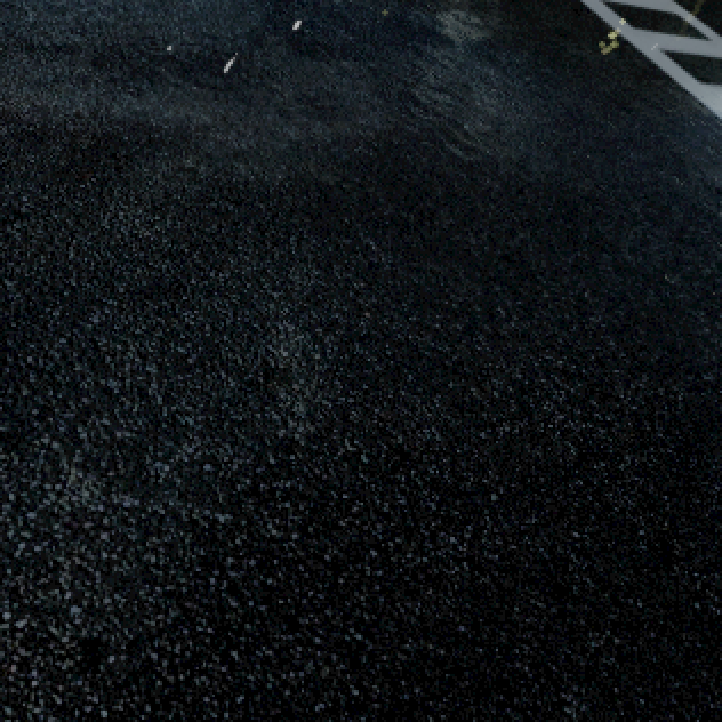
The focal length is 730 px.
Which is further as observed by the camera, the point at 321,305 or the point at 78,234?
the point at 321,305

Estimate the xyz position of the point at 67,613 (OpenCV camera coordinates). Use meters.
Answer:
(-1.09, 0.91, 2.77)

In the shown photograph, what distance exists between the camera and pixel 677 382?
16.7 ft

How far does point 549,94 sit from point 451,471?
5.25 m

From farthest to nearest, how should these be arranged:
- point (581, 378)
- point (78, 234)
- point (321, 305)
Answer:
1. point (581, 378)
2. point (321, 305)
3. point (78, 234)

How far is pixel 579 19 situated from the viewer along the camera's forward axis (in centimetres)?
968

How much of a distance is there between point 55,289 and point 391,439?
1.90m

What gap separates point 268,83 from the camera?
5.71 meters

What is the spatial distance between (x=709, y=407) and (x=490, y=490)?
2017 millimetres

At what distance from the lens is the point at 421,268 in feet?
16.0

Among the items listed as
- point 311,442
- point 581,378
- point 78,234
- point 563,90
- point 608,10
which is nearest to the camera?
point 311,442

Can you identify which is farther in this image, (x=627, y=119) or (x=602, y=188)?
(x=627, y=119)

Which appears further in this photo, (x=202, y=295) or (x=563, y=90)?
(x=563, y=90)

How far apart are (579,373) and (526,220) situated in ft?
5.05

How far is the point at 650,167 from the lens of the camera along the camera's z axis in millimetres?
7240

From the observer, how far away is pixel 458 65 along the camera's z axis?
7271mm

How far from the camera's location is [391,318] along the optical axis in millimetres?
4448

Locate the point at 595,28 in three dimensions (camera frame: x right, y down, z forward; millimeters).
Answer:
(3170, -4550, 9654)

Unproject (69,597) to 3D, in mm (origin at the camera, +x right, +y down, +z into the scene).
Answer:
(-1100, 868, 2809)

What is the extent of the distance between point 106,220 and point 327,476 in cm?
195

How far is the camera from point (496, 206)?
18.8 feet

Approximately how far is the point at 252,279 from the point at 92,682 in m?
2.25

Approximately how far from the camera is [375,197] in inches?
205
